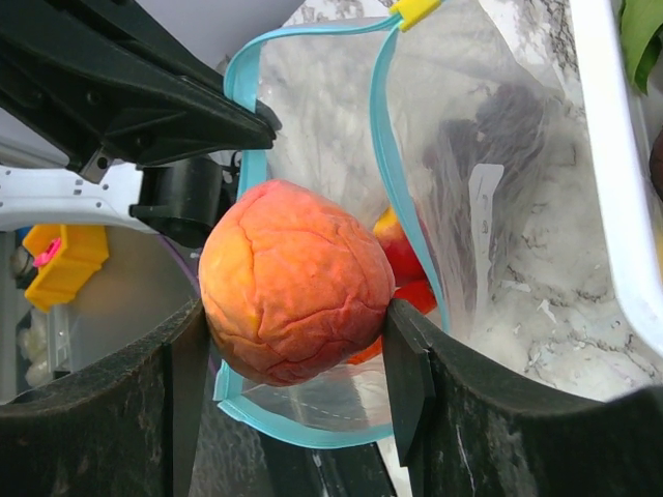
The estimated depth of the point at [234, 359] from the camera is 13 cm.
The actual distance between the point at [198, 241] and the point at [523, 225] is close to 30 cm.
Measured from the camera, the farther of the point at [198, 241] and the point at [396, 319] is the point at [198, 241].
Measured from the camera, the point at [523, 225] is 35 cm away.
